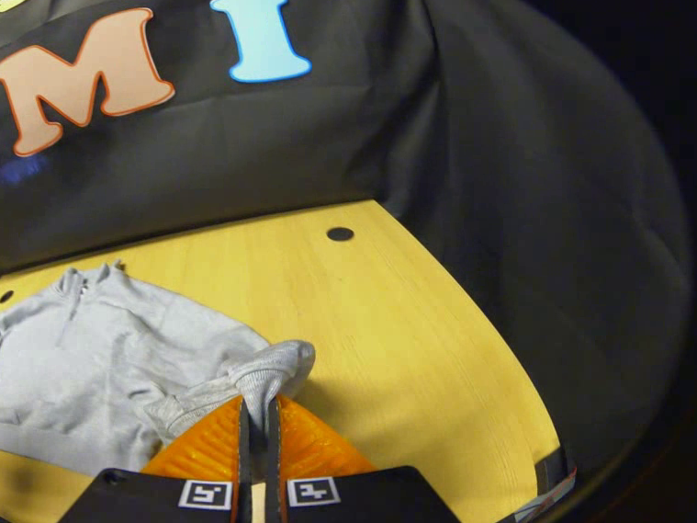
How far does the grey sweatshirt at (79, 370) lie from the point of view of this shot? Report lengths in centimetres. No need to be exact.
25
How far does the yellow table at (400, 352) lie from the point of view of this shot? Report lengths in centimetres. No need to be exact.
35
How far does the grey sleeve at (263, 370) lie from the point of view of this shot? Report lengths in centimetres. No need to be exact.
14
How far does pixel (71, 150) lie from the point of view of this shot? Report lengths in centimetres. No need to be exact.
35
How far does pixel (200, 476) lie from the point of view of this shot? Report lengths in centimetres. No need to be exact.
6
